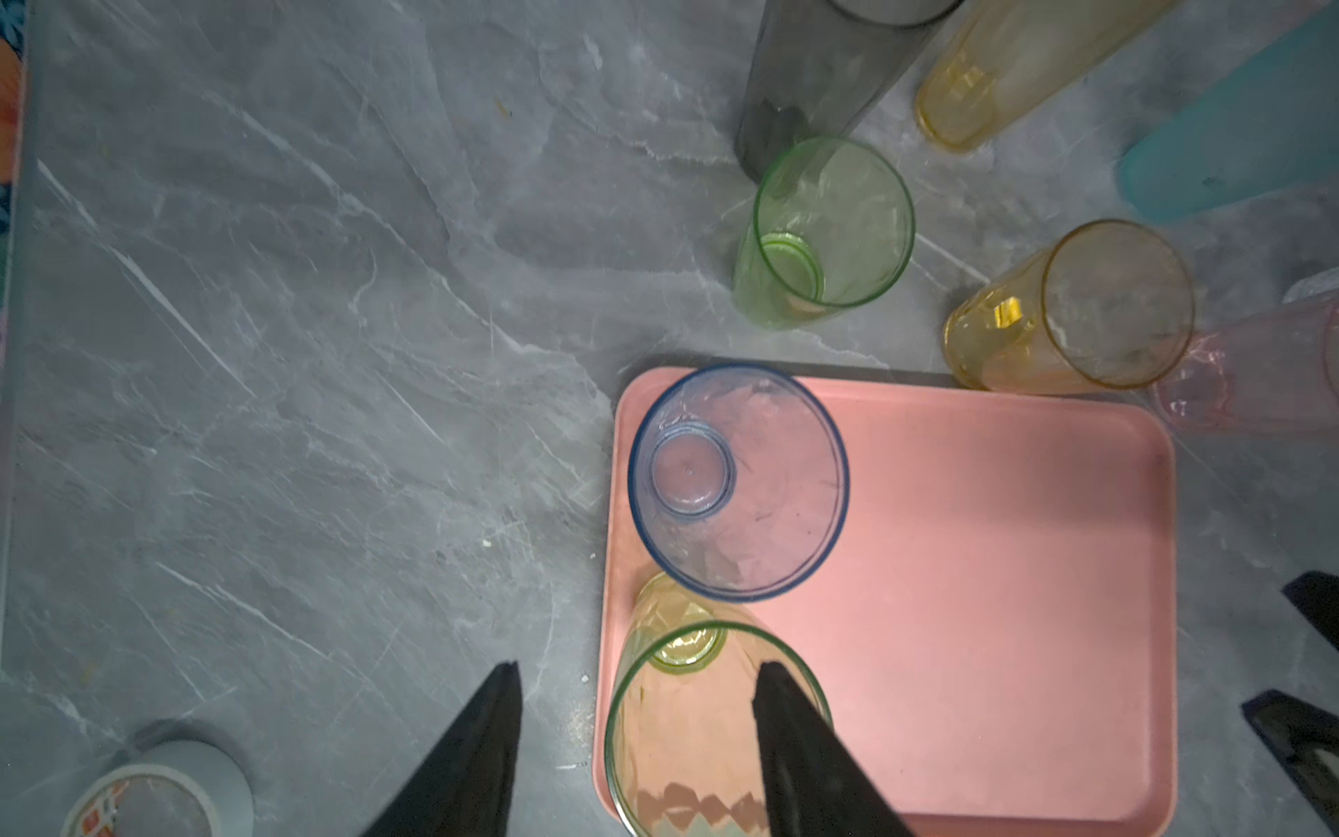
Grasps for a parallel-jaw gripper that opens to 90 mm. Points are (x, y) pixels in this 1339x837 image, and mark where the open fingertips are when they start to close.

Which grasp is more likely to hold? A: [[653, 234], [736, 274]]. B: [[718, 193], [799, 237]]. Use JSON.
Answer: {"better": "B", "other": "finger_hits_object"}

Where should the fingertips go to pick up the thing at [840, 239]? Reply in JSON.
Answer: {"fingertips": [[702, 236], [788, 265]]}

